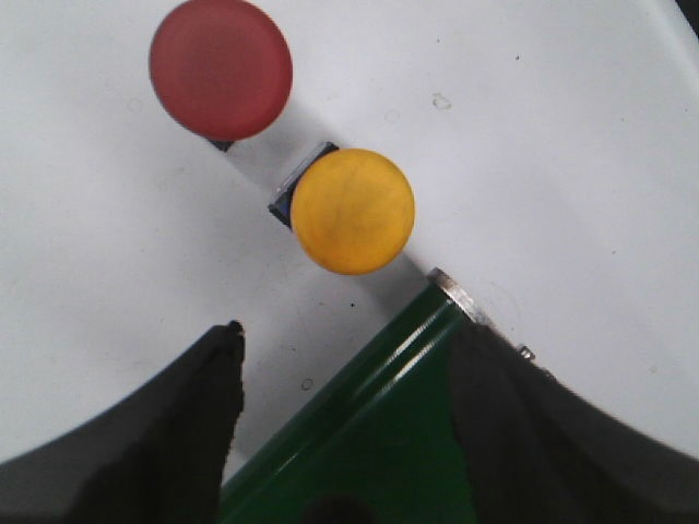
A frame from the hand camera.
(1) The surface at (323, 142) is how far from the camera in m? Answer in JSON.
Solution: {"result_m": 0.228}
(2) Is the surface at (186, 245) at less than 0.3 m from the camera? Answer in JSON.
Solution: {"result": true}
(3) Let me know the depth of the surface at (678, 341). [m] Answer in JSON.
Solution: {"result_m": 0.284}
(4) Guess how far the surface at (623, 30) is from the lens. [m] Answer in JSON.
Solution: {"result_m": 0.251}
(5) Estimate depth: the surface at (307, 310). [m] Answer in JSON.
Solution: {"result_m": 0.239}
